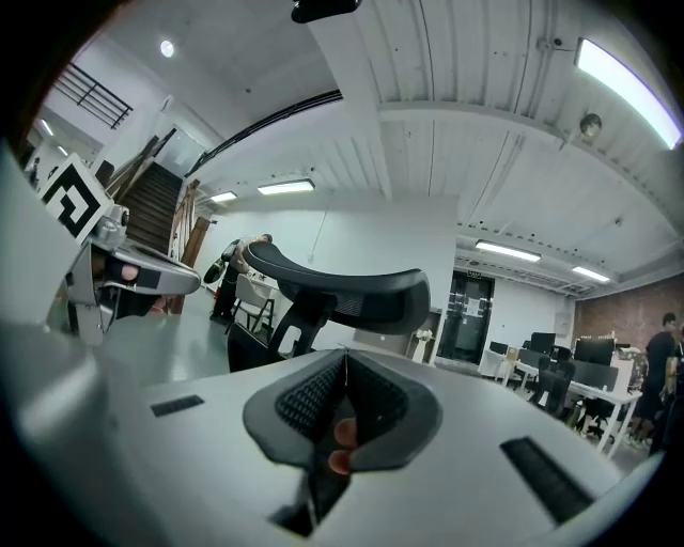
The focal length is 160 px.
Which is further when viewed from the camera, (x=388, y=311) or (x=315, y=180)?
(x=315, y=180)

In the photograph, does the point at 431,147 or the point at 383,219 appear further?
the point at 383,219

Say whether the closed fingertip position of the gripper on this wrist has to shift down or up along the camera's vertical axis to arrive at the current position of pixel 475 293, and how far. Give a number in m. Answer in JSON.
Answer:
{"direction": "down", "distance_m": 0.535}

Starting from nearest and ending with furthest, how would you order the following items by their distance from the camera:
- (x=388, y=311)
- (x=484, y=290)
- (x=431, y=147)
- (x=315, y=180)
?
(x=388, y=311) → (x=431, y=147) → (x=315, y=180) → (x=484, y=290)

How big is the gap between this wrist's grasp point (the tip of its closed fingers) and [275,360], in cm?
16.5

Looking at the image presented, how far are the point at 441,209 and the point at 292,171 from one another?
94.34 inches

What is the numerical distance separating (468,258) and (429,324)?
2.629 metres

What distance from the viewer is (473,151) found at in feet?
3.904

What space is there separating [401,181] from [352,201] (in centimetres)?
81.3

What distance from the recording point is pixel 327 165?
2.097m

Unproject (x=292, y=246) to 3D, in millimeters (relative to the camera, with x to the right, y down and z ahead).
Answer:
(-881, -434, 2600)

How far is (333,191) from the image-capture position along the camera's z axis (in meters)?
2.640

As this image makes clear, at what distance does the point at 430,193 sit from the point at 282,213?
2590mm

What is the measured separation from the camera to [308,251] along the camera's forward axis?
246.0 centimetres

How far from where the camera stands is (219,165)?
2.361 meters

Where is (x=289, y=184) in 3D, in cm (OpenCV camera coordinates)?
(-82.9, -130.2, 214.7)

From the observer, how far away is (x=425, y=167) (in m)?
1.661

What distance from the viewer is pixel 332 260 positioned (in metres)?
2.278

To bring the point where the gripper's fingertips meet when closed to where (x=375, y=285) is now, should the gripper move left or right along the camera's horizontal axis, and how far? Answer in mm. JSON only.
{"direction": "right", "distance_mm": 36}

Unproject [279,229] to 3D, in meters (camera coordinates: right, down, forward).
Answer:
(-1.217, -0.800, 2.819)

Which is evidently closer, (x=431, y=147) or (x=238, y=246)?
(x=431, y=147)

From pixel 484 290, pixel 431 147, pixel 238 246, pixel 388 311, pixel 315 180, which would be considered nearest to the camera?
pixel 388 311

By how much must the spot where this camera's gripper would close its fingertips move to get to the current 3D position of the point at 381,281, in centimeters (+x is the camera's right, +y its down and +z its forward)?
(4.2, -4.4, 4.9)

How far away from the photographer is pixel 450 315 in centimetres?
392.4

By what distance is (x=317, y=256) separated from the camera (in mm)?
2380

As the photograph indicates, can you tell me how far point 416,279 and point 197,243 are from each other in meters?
2.491

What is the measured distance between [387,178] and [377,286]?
81.29 inches
